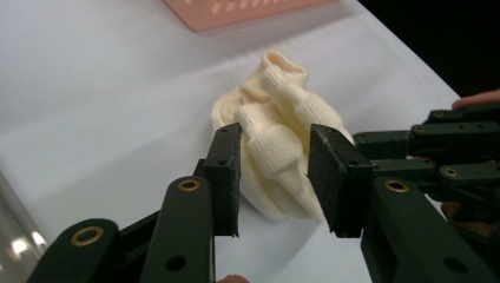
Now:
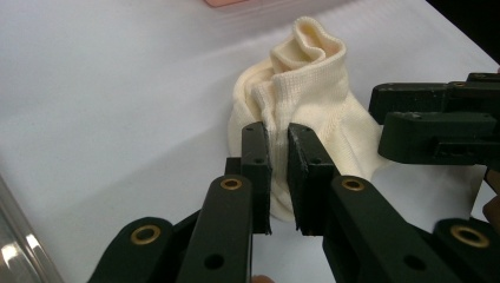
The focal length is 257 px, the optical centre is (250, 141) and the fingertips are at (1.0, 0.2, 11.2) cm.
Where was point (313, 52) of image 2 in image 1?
[281, 76]
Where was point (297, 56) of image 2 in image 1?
[268, 79]
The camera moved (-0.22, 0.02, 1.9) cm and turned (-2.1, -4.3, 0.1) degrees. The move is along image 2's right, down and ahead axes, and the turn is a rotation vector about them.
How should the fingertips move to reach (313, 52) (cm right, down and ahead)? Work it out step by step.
In image 1: (281, 76)
Lens distortion: small
Without the rotation = (281, 76) rotated by (2.1, 4.3, -0.1) degrees = (301, 65)
Disparity in y = 65 - 52 = 13 px
Pixels from centre = 65 - 141 = -76 px
Depth = (focal length * move down - pixels from centre * move ahead) / disparity = (257 * 0.02 - (-76) * 1.9) / 13 = (5.14 - (-144.4)) / 13 = 149.54 / 13 = 11.5 cm
Right of the camera = (x - centre x) * depth / focal length = (313 - 250) * 11.5 / 257 = 2.8 cm
Down from the camera = (y - centre y) * depth / focal length = (52 - 141) * 11.5 / 257 = -4.0 cm
Offset = (right, down, depth) - fingertips = (2.8, -4.0, 11.5) - (1.0, 0.2, 11.2) = (1.8, -4.2, 0.3) cm
Between the fingers? no
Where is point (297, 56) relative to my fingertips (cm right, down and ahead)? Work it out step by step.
In image 1: (268, 79)
Lens distortion: small
Without the rotation = (268, 79) rotated by (2.1, 4.3, -0.1) degrees = (288, 68)
Disparity in y = 68 - 56 = 12 px
Pixels from centre = 68 - 141 = -73 px
Depth = (focal length * move down - pixels from centre * move ahead) / disparity = (257 * 0.02 - (-73) * 1.9) / 12 = (5.14 - (-138.7)) / 12 = 143.84 / 12 = 12.0 cm
Right of the camera = (x - centre x) * depth / focal length = (297 - 250) * 12.0 / 257 = 2.2 cm
Down from the camera = (y - centre y) * depth / focal length = (56 - 141) * 12.0 / 257 = -4.0 cm
Offset = (right, down, depth) - fingertips = (2.2, -4.0, 12.0) - (1.0, 0.2, 11.2) = (1.2, -4.2, 0.8) cm
Between the fingers? no
